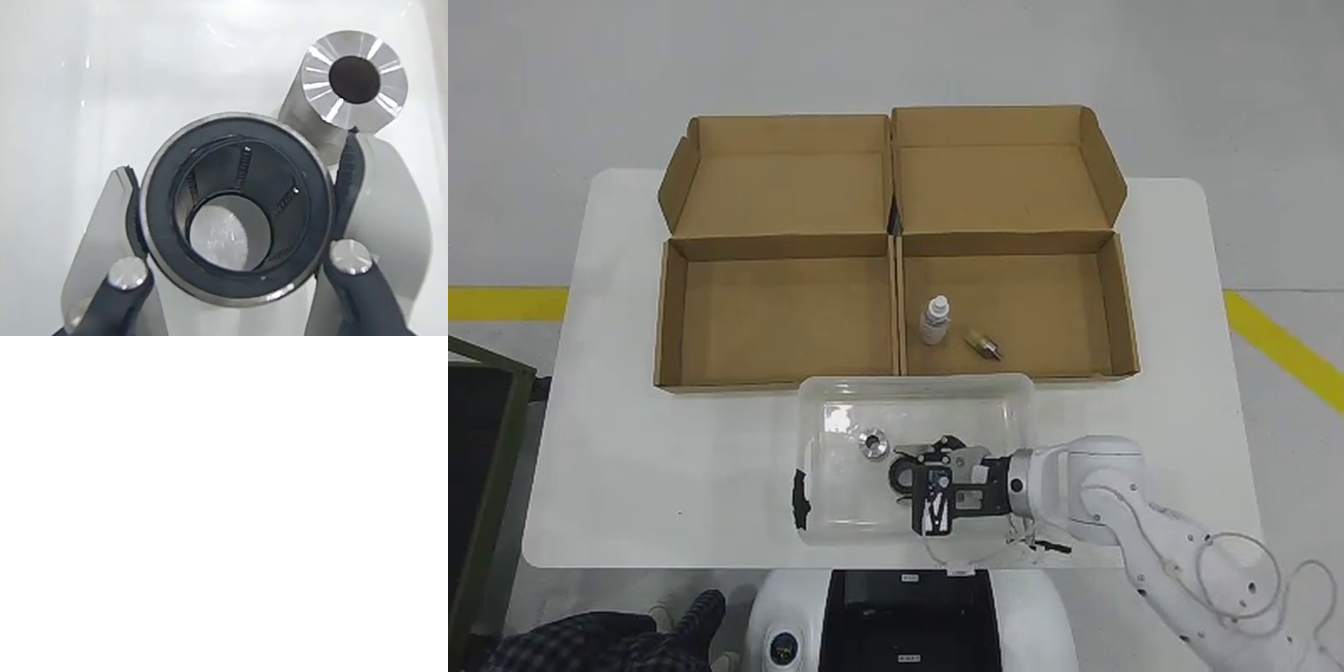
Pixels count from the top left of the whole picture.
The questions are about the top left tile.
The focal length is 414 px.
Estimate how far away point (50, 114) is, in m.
0.170
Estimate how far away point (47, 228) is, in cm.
16.0
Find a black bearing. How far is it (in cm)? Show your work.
Position in the image: (168, 196)
Edges: (238, 113), (238, 306)
Size in the image = 306 - 113 = 193 px
Physical size ≈ 5.1 cm
Depth = focal length · physical size / size in the image = 414 · 5.1 / 193 = 10.9 cm
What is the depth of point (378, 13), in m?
0.205
